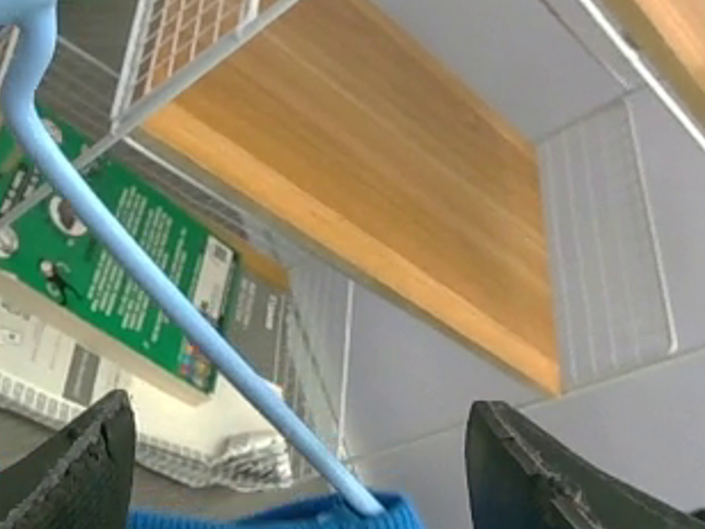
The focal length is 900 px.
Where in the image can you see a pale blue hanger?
[143, 269]

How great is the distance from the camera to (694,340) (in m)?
0.641

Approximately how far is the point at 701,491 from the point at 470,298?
298 millimetres

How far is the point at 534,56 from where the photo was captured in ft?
1.872

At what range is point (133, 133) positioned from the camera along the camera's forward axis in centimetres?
35.1

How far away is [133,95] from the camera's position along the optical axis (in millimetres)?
355

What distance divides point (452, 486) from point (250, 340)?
240mm

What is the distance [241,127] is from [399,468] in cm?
49.0

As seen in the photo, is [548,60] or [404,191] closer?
[404,191]

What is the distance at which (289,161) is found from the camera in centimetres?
40.6

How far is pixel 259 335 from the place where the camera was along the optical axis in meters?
0.681

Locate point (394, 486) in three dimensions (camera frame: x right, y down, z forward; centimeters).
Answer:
(3.9, 20.2, 81.0)

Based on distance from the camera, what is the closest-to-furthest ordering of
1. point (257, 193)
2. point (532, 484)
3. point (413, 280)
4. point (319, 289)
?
1. point (532, 484)
2. point (257, 193)
3. point (413, 280)
4. point (319, 289)

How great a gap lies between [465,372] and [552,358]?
243 millimetres

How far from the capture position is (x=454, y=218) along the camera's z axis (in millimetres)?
499

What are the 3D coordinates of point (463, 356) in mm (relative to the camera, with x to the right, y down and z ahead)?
(94, 78, 761)

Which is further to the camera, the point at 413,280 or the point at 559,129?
the point at 559,129

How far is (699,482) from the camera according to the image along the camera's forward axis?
25.72 inches
